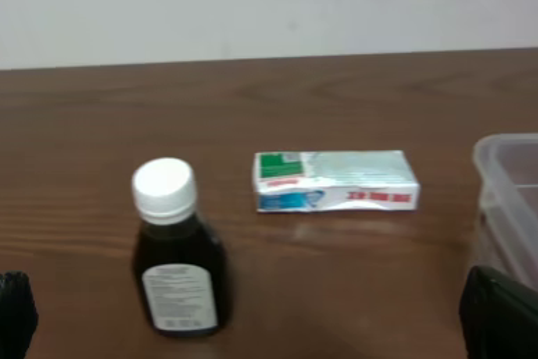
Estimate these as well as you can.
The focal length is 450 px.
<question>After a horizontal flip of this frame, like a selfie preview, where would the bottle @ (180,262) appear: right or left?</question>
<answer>right</answer>
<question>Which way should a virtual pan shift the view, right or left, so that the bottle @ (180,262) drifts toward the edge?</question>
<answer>right</answer>
